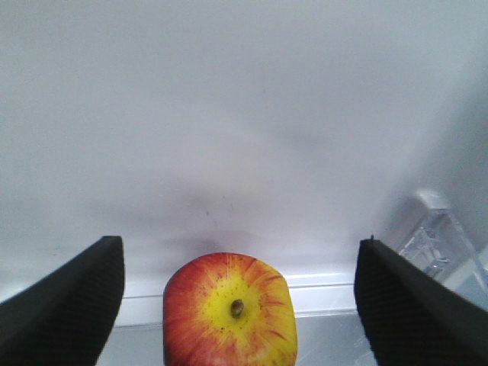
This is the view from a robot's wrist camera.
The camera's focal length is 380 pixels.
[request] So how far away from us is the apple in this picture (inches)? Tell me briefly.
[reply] The apple sits about 7.1 inches away.
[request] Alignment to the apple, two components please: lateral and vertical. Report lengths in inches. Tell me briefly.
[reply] The move is 0.2 inches to the left and 2.3 inches down.
